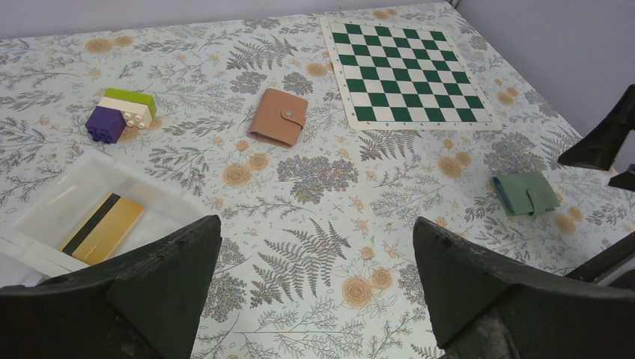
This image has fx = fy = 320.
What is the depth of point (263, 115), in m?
0.52
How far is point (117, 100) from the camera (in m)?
0.47
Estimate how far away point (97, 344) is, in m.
0.07
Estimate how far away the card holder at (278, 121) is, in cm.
52.7
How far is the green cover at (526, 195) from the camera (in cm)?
53.8
